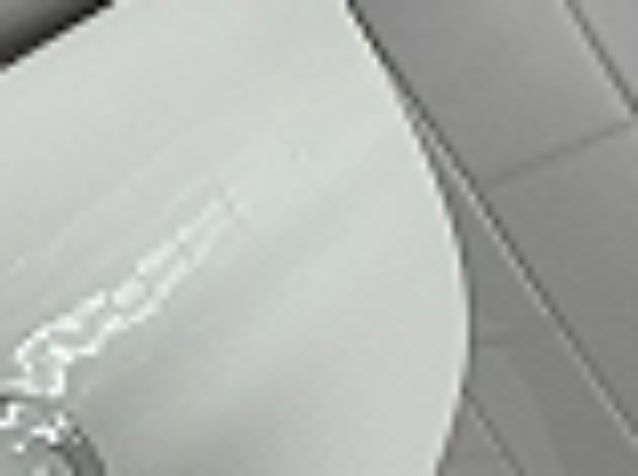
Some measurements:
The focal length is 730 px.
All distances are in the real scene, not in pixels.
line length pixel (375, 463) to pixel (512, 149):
0.166m
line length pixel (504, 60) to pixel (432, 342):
0.129m
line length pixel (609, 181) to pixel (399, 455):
0.157m
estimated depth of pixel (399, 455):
0.251m
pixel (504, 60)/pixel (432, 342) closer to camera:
pixel (432, 342)
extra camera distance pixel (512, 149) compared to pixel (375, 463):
0.100m
